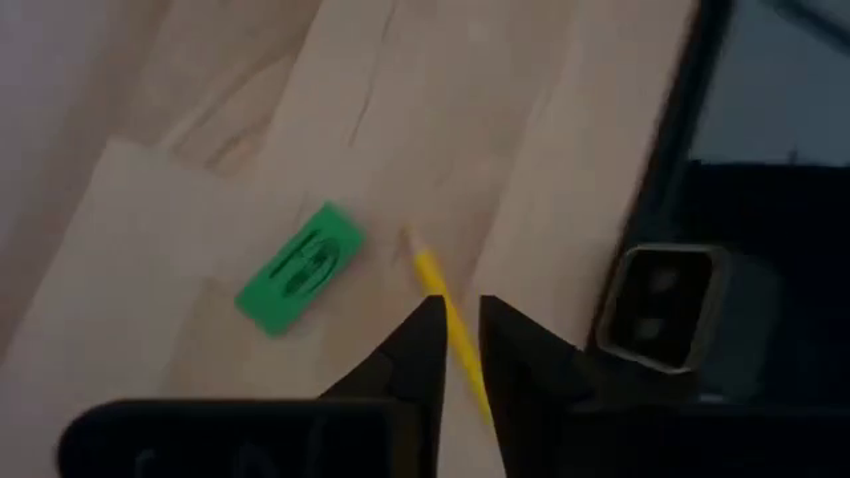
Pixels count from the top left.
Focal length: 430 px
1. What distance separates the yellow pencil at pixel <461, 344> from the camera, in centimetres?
17.3 centimetres
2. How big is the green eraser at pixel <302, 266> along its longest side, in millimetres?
50 millimetres
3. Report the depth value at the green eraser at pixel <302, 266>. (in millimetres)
155 millimetres
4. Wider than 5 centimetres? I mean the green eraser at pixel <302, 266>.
no
